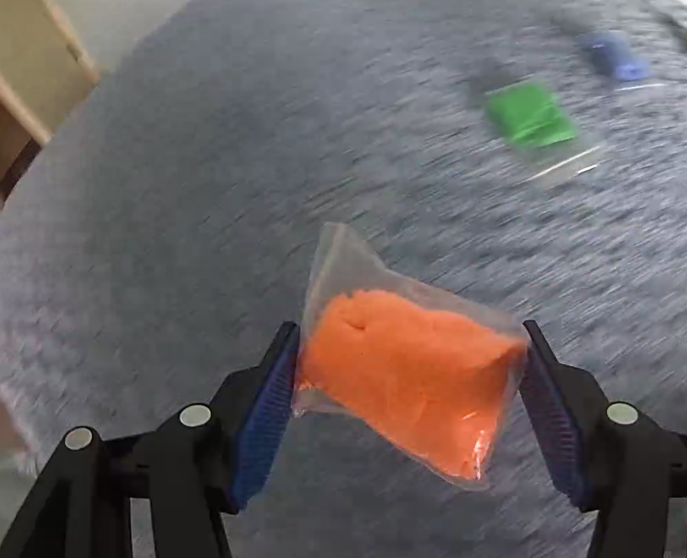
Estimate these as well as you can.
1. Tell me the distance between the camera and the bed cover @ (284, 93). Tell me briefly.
Roughly 12.7 in.
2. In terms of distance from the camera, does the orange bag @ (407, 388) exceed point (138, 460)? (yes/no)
yes
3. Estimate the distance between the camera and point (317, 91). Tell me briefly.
12.3 in.
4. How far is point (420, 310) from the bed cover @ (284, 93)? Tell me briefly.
Close to 10.8 in.
